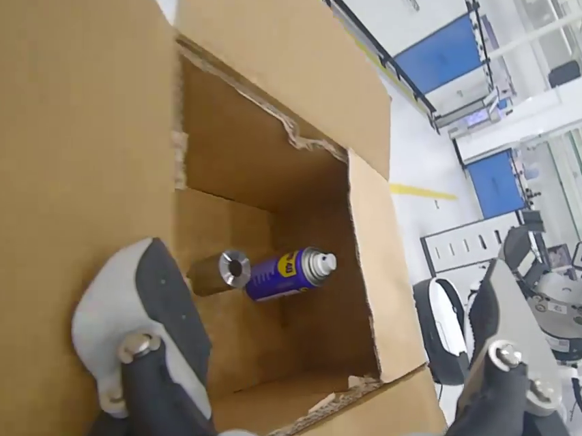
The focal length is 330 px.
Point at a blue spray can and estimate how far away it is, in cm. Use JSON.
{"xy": [293, 272], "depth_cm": 33.4}
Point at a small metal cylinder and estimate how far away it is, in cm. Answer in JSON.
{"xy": [226, 270], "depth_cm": 30.3}
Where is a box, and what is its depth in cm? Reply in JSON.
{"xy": [271, 130], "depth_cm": 28.1}
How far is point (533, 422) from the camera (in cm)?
7.6
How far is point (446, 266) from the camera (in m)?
3.092
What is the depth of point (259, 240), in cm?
42.2
